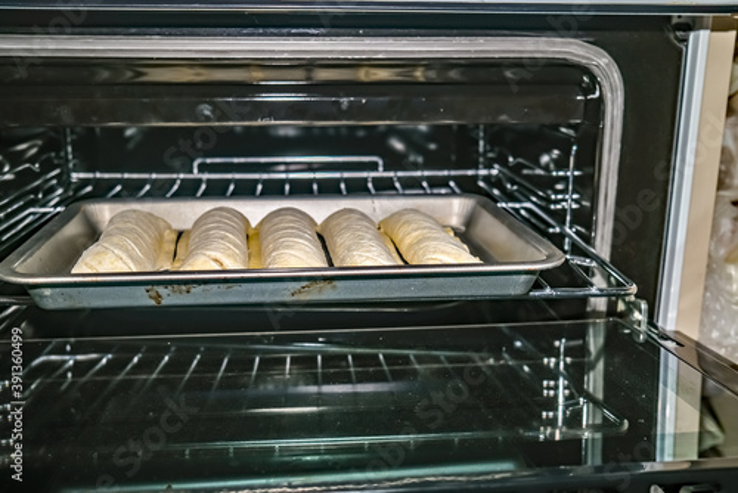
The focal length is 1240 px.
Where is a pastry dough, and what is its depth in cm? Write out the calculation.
Pixel: (424, 239)
Edges: (383, 220), (480, 261)
Span in the image = √((480 − 383)² + (261 − 220)²) = 105 px
Real span ≈ 8.5 cm
Distance from the camera = focal length × real span / span in the image = 1240 × 8.5 / 105 = 100.4 cm
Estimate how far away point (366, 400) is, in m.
0.916
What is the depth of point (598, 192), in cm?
97.2
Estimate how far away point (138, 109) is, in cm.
91.7
